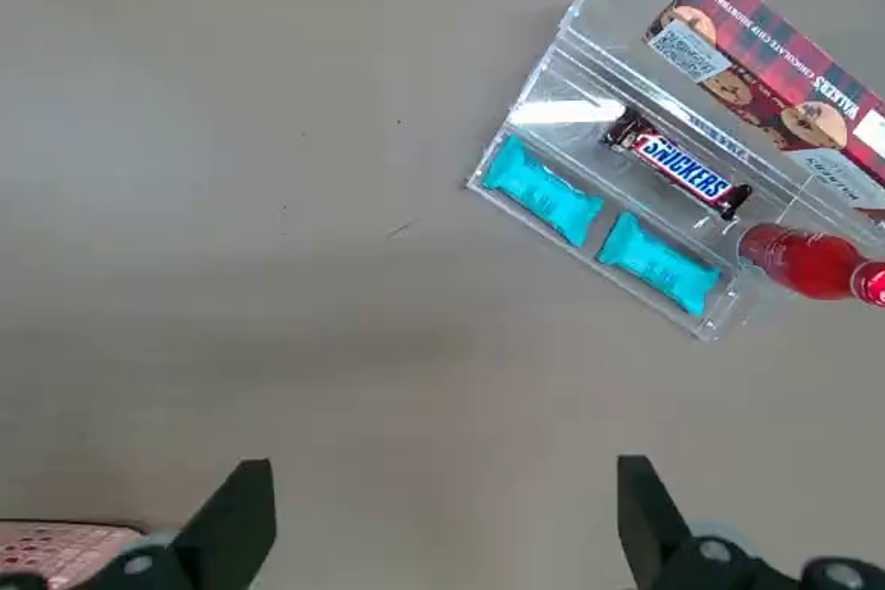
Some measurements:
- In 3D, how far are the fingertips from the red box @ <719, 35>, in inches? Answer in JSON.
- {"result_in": 13.9}
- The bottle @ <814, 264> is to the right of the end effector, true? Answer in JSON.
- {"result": true}
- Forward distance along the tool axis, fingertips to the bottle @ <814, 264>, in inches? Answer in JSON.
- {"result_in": 11.4}
